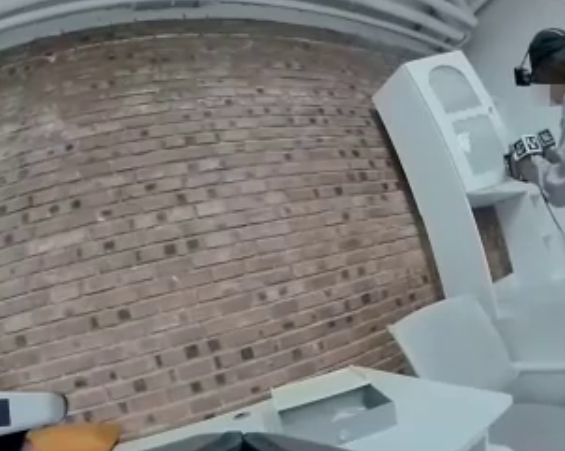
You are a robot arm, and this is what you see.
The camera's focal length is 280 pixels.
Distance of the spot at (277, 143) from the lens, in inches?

Roughly 49.1 inches.

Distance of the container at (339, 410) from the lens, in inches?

Roughly 23.5 inches.

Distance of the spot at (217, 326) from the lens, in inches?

Roughly 35.0 inches.

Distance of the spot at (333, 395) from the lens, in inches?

Roughly 23.4 inches.

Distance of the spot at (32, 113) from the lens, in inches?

Roughly 35.8 inches.

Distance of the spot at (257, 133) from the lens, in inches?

Roughly 48.3 inches.

